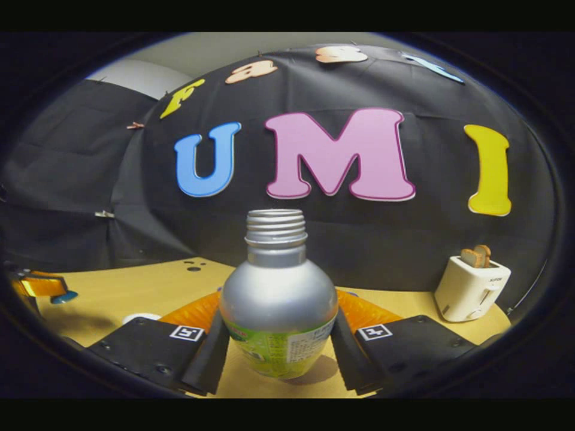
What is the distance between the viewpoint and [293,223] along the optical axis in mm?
86

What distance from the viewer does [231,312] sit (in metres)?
0.078

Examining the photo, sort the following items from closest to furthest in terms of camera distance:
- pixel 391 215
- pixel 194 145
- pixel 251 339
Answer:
pixel 251 339 → pixel 391 215 → pixel 194 145

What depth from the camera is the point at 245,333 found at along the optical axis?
0.244 ft

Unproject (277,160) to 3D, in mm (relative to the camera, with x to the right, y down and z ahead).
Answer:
(-27, -169, 493)

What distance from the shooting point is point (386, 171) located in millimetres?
391

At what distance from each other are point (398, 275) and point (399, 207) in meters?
0.209

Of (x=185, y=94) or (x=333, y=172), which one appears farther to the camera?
(x=185, y=94)

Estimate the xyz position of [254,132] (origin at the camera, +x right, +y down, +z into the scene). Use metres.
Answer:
(-0.095, -0.278, 0.509)

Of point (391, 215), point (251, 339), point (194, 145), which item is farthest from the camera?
point (194, 145)

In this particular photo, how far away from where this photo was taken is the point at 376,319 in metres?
0.081

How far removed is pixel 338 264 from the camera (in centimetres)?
48.8

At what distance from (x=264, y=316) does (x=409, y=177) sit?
44.5cm

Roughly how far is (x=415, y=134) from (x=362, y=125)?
0.137 metres

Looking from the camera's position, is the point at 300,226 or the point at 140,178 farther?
the point at 140,178

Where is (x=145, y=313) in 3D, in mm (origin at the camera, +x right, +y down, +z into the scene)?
(-346, 270, 308)

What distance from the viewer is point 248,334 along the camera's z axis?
0.074 m

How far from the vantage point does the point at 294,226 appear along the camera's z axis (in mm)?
86

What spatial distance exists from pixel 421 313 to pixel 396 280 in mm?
134

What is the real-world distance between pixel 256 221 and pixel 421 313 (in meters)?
0.505

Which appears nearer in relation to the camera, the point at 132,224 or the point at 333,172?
the point at 333,172

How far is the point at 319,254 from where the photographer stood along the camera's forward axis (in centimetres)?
50.3

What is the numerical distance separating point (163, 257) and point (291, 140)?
76.6cm
